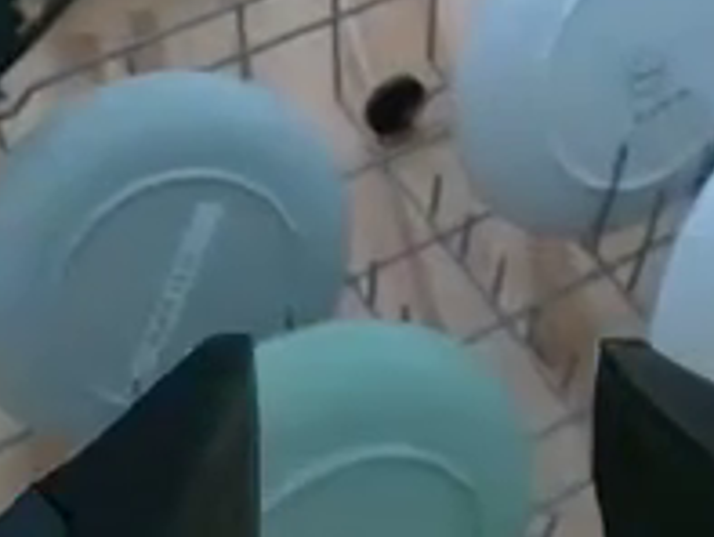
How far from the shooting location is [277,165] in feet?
1.691

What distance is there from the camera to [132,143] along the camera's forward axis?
492mm

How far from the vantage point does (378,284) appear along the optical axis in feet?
2.336

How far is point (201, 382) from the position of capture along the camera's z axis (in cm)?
9.4

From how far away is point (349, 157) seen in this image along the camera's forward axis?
0.769m

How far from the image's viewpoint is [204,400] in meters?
0.090

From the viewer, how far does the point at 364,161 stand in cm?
76.7

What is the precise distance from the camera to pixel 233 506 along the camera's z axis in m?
0.092
